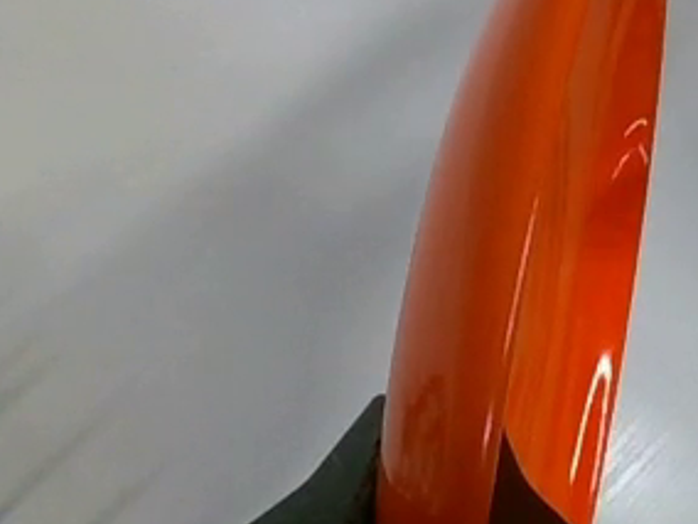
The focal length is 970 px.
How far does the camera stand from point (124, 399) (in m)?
0.411

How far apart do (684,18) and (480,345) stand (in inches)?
22.37

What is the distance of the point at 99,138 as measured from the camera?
0.432 metres

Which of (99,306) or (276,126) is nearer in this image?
(99,306)

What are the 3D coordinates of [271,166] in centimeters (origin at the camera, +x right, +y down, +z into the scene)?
(-3.5, -4.4, 46.0)

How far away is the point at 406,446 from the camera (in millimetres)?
90

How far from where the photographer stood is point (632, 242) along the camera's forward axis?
21.0 centimetres

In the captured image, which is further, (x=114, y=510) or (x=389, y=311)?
(x=389, y=311)

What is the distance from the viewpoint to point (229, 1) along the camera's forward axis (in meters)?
0.470

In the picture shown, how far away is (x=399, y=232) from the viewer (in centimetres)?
48.0

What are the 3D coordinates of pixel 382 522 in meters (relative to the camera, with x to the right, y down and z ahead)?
(0.003, 0.025, 0.094)

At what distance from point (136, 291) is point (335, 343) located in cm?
9.2

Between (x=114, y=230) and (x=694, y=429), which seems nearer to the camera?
(x=114, y=230)

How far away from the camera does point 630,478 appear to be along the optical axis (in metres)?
0.502

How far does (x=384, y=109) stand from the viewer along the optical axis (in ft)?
1.611

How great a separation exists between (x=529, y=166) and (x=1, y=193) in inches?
14.12

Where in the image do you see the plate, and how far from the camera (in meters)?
(532, 198), 0.088 meters
